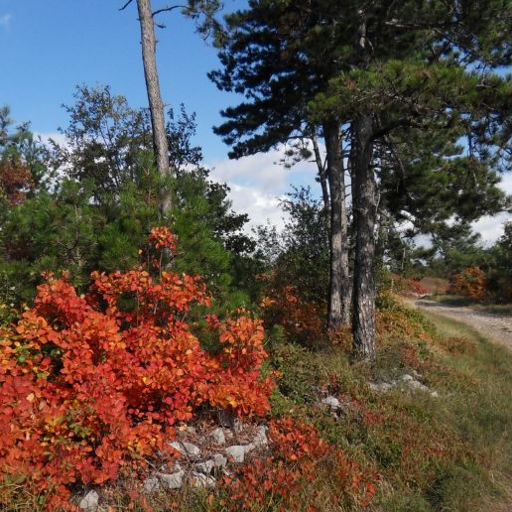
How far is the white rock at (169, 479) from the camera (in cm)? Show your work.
Opposite edges: (159, 482), (185, 478)
Physical size: about 28.2 cm
Size in pixels = sqrt((185 - 159)^2 + (482 - 478)^2) = 26 px
Focal length: about 470 px
Distance = focal length * physical size / size in pixels = 470 * 28.2 / 26 = 509.8 cm
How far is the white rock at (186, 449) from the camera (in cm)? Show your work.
Opposite edges: (172, 441), (200, 456)
Physical size: about 37.1 cm
Size in pixels = sqrt((200 - 172)^2 + (456 - 441)^2) = 32 px
Distance = focal length * physical size / size in pixels = 470 * 37.1 / 32 = 544.9 cm
